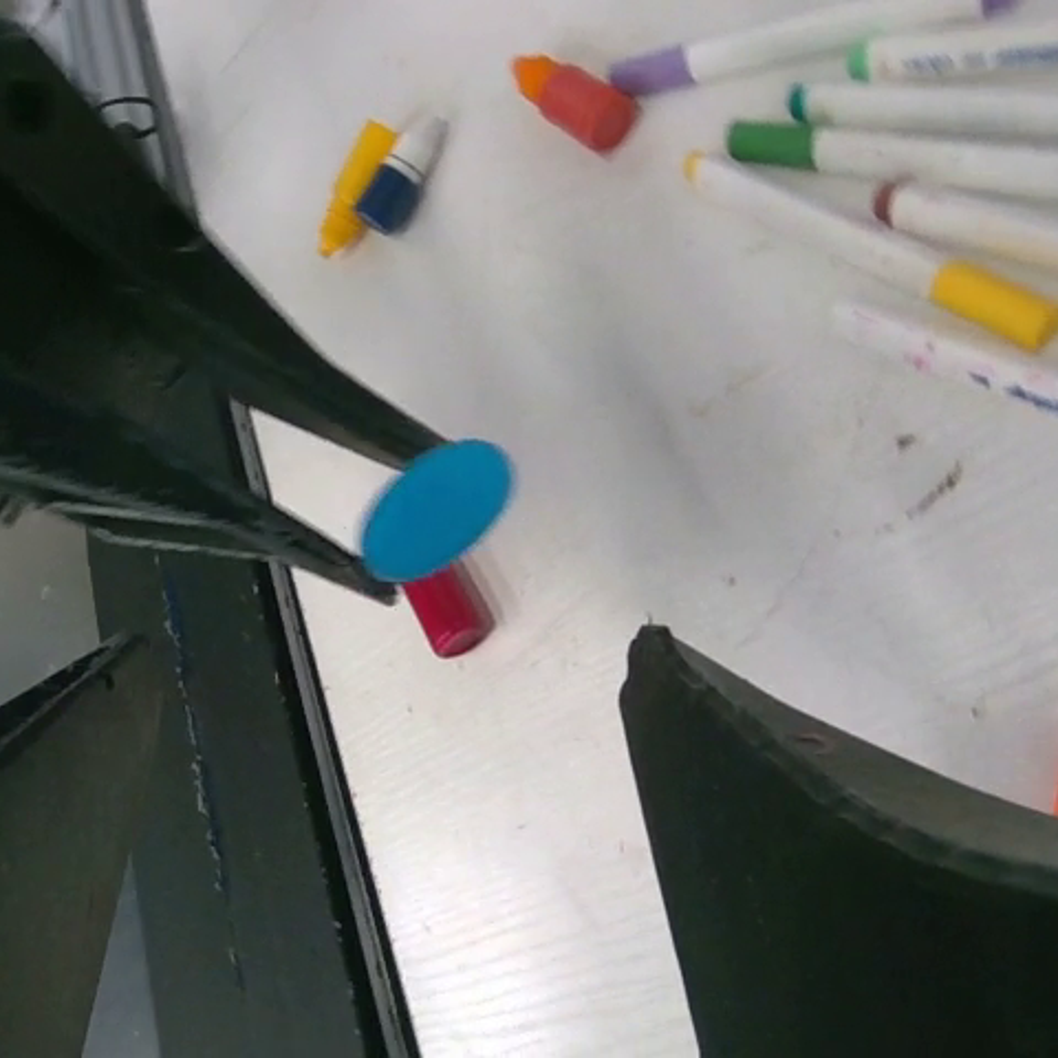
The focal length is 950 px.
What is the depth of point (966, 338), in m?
0.240
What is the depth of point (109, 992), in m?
0.467
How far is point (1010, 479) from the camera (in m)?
0.236
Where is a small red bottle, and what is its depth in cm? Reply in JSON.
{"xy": [580, 104], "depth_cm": 32.8}
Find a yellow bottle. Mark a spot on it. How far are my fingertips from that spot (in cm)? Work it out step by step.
Where the fingertips would meet: at (389, 651), depth ≈ 14.9 cm
Yellow bottle: at (340, 230), depth ≈ 41.4 cm
Forward = object depth − fingertip depth = 41.4 − 14.9 = 26.5 cm
Right of the fingertips ≈ -2.4 cm
Down from the fingertips ≈ -15.1 cm
Distance = √(forward² + right² + down²) = √(26.5² + (-2.4)² + (-15.1)²) = 30.6 cm
